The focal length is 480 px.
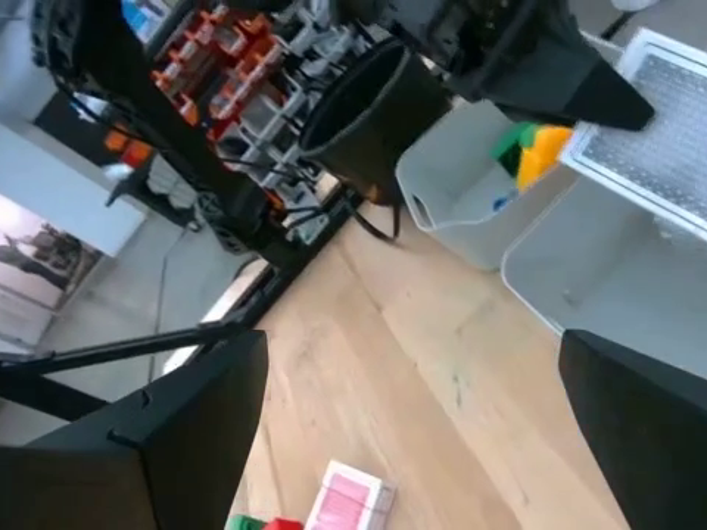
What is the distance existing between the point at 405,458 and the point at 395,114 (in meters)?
0.321

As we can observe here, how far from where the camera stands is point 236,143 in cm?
224.7

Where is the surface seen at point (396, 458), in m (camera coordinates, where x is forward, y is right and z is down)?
(0.384, 0.036, 0.157)

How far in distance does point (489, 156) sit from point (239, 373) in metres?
0.444

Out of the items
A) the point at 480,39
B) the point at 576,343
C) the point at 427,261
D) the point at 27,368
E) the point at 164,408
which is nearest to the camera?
the point at 164,408

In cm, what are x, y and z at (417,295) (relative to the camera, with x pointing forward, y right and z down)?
(47.8, 6.5, 3.0)

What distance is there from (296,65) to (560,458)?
213.3 centimetres

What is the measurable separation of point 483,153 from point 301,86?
1.866m

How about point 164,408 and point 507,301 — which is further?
point 507,301

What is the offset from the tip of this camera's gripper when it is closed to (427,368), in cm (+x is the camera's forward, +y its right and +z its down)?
(30.4, 5.1, 7.1)

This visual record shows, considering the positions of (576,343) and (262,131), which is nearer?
(576,343)

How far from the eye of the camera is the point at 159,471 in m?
0.063

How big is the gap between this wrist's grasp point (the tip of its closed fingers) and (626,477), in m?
0.048

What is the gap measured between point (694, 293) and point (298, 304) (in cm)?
46.7

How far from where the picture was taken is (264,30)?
2022mm

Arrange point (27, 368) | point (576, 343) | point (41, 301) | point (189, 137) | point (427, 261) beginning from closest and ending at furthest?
point (576, 343), point (427, 261), point (189, 137), point (27, 368), point (41, 301)

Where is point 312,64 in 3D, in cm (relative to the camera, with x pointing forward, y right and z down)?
(213.3, -17.9, -89.9)

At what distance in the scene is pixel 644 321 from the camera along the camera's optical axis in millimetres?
293

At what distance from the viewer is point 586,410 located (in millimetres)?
93

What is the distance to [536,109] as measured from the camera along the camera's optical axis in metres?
0.224

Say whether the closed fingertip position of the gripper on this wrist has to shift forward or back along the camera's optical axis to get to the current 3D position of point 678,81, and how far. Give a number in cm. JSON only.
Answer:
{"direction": "forward", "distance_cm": 9.4}

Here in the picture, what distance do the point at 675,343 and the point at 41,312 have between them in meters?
5.729

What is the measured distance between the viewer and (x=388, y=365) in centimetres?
45.2

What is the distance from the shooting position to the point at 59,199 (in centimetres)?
455.4

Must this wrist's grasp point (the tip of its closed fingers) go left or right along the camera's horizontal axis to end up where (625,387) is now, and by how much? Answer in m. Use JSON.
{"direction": "right", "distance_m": 0.033}

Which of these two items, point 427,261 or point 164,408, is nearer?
point 164,408

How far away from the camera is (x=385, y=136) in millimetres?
482
